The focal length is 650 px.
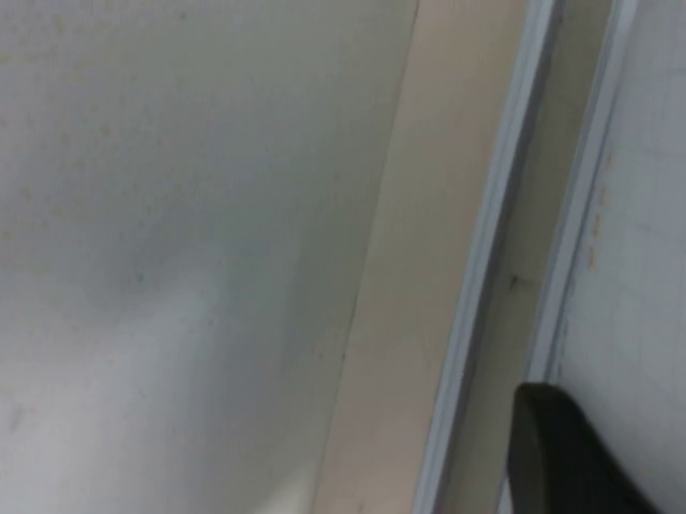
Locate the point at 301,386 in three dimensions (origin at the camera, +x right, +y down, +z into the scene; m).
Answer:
(-0.010, 0.032, 0.172)

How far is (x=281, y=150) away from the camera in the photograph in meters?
0.131

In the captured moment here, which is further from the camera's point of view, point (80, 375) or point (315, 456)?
point (315, 456)

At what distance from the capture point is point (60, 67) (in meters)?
0.079

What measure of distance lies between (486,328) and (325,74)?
7.0cm

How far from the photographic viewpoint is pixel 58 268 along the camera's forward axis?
85 mm

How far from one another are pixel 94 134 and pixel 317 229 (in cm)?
7.6

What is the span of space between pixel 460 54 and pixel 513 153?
0.044 m

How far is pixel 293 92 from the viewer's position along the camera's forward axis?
0.129 meters

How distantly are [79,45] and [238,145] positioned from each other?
0.039 metres

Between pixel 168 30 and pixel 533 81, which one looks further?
pixel 533 81

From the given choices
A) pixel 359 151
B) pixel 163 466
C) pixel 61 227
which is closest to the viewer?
pixel 61 227

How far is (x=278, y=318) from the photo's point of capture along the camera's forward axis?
0.149 meters

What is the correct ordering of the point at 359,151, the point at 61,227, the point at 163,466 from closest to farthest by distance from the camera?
the point at 61,227
the point at 163,466
the point at 359,151

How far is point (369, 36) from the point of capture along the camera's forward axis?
0.509ft

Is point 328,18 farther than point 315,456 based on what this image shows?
No

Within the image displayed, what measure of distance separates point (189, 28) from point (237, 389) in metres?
0.075

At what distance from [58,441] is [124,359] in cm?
1.5

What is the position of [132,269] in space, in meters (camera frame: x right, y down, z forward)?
(-0.031, 0.001, 0.098)

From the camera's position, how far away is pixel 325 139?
0.148 m

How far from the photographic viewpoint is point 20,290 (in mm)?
81

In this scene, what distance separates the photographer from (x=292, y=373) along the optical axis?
16.4 cm

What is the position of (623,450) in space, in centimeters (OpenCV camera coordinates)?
(3.8, 2.5, 8.8)
